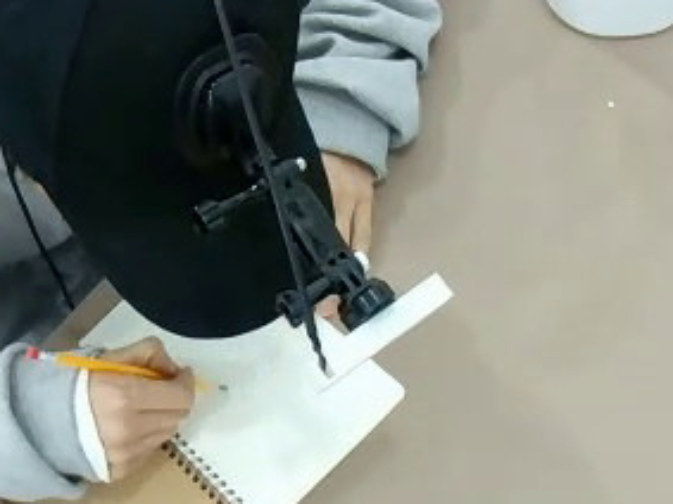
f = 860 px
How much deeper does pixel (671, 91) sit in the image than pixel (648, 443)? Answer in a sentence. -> The gap is 5 in.
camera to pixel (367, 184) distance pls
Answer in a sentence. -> That's 25 in.
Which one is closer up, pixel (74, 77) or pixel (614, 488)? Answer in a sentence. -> Pixel (74, 77) sits closer.
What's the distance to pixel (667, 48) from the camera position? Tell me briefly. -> 28 in.
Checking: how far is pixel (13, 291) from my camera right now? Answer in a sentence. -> I'd say 26 in.
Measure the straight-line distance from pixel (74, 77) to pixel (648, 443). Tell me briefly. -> Somewhere around 17 in.
